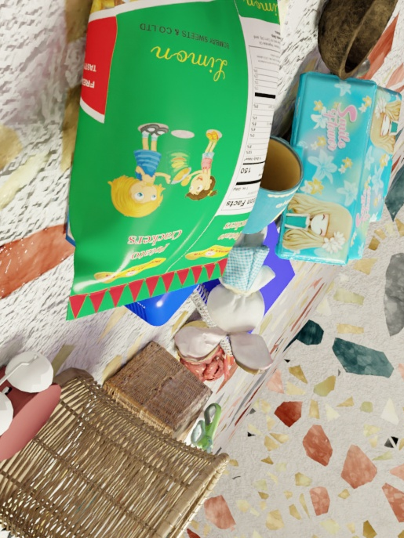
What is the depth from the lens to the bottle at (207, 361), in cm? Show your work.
Edges: (179, 356), (232, 356)
True span across the view ~ 8.6 cm
Apparent span = 232 - 179 = 53 px
Focal length ~ 720 px
Distance = focal length * true span / apparent span = 720 * 8.6 / 53 = 116.8 cm
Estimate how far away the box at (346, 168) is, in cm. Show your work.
Edges: (351, 78), (327, 263)
True span across the view ~ 23.5 cm
Apparent span = sqrt((351 - 327)**2 + (263 - 78)**2) = 187 px
Distance = focal length * true span / apparent span = 720 * 23.5 / 187 = 90.5 cm
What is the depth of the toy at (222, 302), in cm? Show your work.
Edges: (251, 233), (251, 372)
True span across the view ~ 18.3 cm
Apparent span = 372 - 233 = 139 px
Distance = focal length * true span / apparent span = 720 * 18.3 / 139 = 94.8 cm
